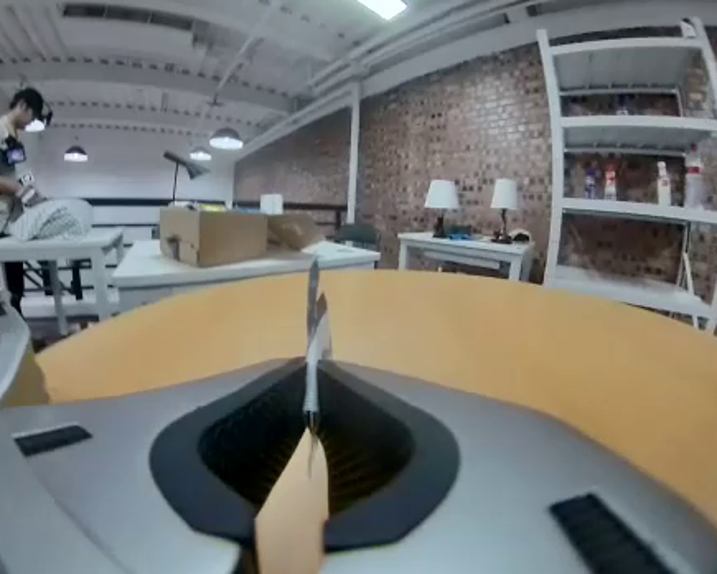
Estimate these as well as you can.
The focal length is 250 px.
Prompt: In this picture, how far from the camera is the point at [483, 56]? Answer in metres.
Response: The estimated depth of the point at [483, 56] from the camera is 1.421 metres.

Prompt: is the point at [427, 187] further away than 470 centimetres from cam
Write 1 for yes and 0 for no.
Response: 0

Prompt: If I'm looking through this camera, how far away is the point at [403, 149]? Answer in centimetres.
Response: The depth of the point at [403, 149] is 224.1 centimetres.

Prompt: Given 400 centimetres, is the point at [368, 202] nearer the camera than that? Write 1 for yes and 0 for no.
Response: 1

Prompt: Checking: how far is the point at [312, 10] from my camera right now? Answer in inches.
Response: The distance between the lens and the point at [312, 10] is 53.2 inches.

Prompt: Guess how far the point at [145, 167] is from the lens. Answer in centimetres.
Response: From where the picture was taken, the point at [145, 167] is about 327.8 centimetres away.

